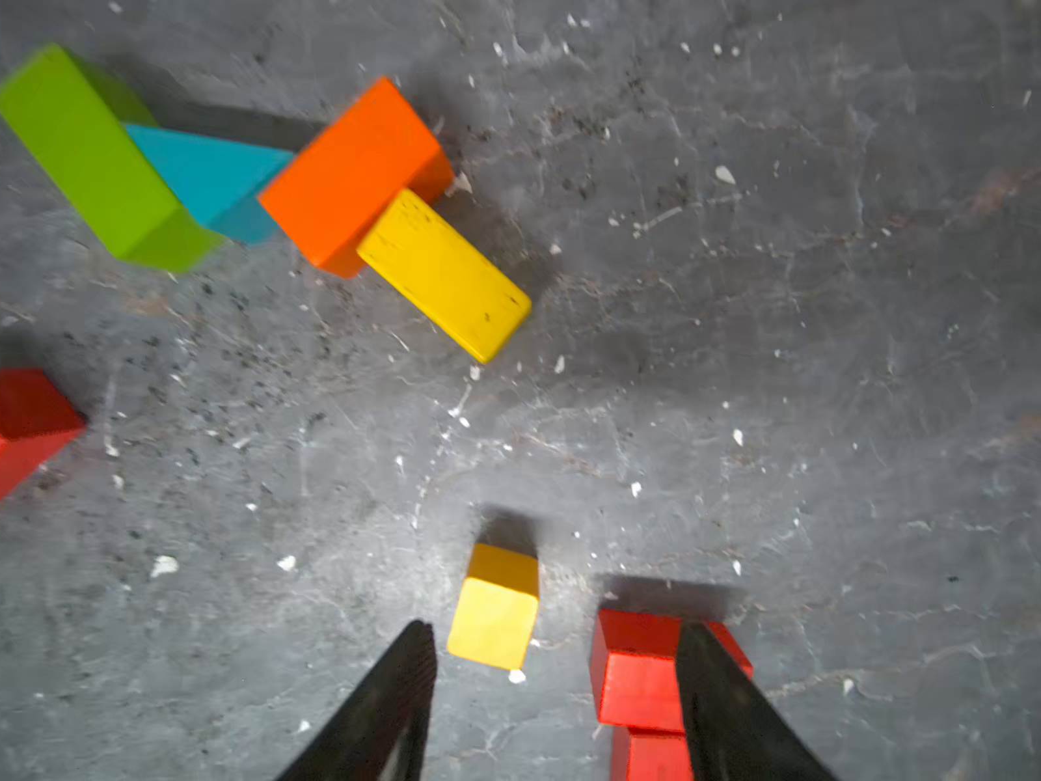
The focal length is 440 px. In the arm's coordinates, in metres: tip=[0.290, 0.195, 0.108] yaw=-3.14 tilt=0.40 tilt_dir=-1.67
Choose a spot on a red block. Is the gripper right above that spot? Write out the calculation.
Red block: at (634, 638)
Where the gripper would land: (559, 499)
Offset right in the image ≈ 0.031 m
Offset up in the image ≈ -0.050 m
Image right, in the arm's axes = (cos(yaw), sin(yaw)) = (cos(-3.14), sin(-3.14)) = (-1.000, -0.002)
Image up, in the arm's axes = (-sin(yaw), cos(yaw)) = (0.002, -1.000)
Move = offset right · image right + offset up · image up = 0.031 · (-1.000, -0.002) + (-0.050) · (0.002, -1.000) = (-0.031, 0.050) m
New position = tip + move = (0.290, 0.195) + (-0.031, 0.050) = (0.259, 0.245) m
Distance to move = √((-0.031)² + 0.050²) = 0.059 m
Lined up (within 0.02 m)? 0.059 ≥ 0.02, so no
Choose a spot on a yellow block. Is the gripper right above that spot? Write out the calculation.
Yellow block: at (412, 248)
Where the gripper would land: (559, 499)
Offset right in the image ≈ -0.053 m
Offset up in the image ≈ 0.093 m
Image right, in the arm's axes = (cos(yaw), sin(yaw)) = (cos(-3.14), sin(-3.14)) = (-1.000, -0.002)
Image up, in the arm's axes = (-sin(yaw), cos(yaw)) = (0.002, -1.000)
Move = offset right · image right + offset up · image up = -0.053 · (-1.000, -0.002) + 0.093 · (0.002, -1.000) = (0.053, -0.093) m
New position = tip + move = (0.290, 0.195) + (0.053, -0.093) = (0.343, 0.102) m
Distance to move = √(0.053² + (-0.093)²) = 0.107 m
Lined up (within 0.02 m)? 0.107 ≥ 0.02, so no
